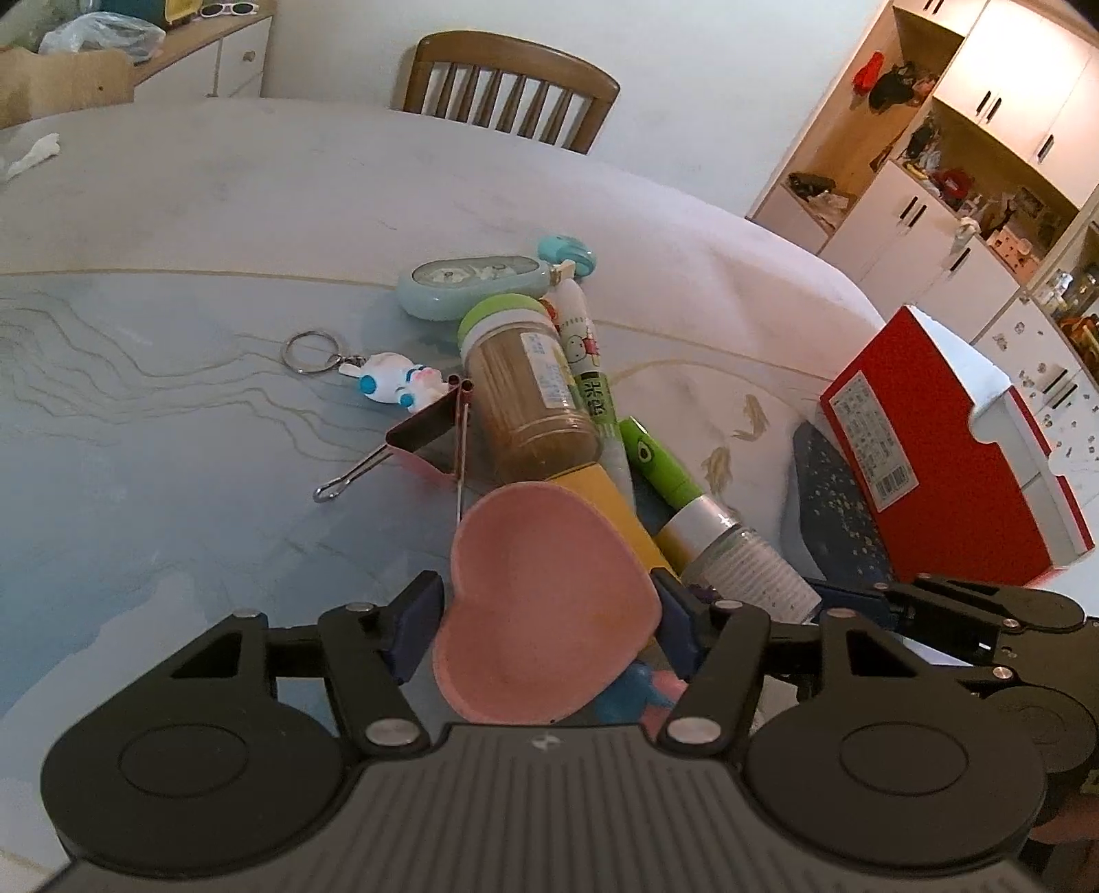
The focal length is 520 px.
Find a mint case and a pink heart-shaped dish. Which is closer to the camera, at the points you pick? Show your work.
Mint case: at (471, 286), depth: about 25.1 cm
Pink heart-shaped dish: at (543, 605), depth: about 14.1 cm
Compare the depths: 14.1 < 25.1
Closer to the camera: pink heart-shaped dish
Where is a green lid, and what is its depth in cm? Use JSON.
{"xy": [501, 306], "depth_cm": 22.4}
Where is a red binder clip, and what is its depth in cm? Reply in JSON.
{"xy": [430, 437], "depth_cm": 16.5}
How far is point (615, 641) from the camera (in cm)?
13.2
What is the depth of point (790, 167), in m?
2.529
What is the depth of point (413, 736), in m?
0.060
